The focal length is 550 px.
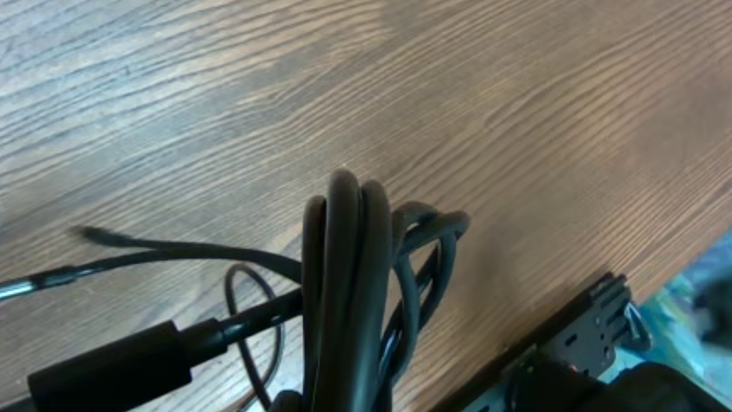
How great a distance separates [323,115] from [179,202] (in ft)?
0.398

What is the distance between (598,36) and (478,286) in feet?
0.855

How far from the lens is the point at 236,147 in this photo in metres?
0.372

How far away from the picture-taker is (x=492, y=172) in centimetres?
47.9

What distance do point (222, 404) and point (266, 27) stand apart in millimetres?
267

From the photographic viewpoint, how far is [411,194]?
0.443 m

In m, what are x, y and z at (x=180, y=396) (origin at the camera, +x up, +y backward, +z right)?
(-0.132, -0.365, -0.128)

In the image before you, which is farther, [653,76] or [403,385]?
[653,76]

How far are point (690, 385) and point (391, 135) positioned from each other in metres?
0.271

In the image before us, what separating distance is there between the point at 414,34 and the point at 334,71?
7.6 centimetres

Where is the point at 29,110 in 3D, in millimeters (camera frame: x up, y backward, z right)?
(57, -311, -198)

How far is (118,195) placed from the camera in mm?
337

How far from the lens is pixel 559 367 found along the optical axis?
0.456 metres

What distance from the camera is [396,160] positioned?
17.07 inches

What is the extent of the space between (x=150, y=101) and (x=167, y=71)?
2.2cm

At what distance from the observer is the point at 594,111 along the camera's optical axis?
0.532 metres

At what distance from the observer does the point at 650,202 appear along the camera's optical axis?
0.581 m

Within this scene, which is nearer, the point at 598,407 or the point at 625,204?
the point at 598,407

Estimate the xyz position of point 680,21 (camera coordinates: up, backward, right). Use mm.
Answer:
(187, -581, 318)

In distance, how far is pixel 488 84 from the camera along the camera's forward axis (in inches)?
18.53

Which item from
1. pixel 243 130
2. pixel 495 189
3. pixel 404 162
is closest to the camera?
pixel 243 130

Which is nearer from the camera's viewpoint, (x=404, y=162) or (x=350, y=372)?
(x=350, y=372)

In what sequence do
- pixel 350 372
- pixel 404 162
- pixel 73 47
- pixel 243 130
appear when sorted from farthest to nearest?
pixel 404 162 > pixel 243 130 > pixel 73 47 > pixel 350 372
